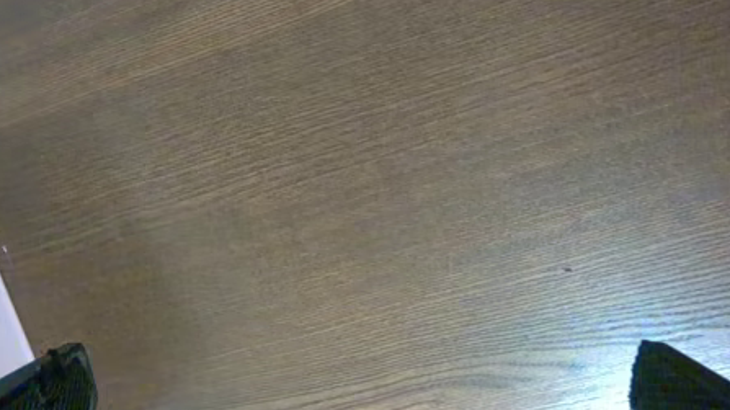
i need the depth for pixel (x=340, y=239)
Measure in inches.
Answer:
Its depth is about 14.2 in.
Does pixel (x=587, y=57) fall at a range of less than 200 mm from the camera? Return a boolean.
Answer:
False
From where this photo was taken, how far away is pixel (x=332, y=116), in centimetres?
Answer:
Roughly 35.5 cm.
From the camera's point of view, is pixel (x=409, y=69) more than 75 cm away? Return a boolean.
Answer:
False
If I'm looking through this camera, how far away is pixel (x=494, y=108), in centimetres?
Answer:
34.5 cm, roughly.
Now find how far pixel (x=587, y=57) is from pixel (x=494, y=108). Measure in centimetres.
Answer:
Around 6.6 cm, point to point.
